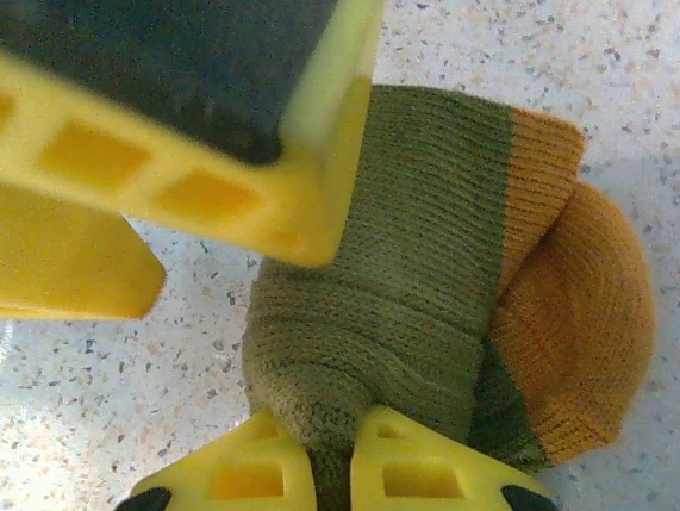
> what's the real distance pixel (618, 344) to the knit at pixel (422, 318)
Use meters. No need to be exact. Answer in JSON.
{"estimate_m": 0.04}
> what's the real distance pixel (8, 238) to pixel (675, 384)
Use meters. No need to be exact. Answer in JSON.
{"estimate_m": 0.15}
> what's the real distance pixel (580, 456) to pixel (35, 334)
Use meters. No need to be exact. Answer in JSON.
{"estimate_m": 0.18}
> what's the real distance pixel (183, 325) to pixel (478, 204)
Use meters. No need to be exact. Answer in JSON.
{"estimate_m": 0.10}
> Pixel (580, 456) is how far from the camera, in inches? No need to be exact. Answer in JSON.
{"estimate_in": 4}
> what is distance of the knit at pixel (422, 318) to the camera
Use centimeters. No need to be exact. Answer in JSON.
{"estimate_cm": 10}
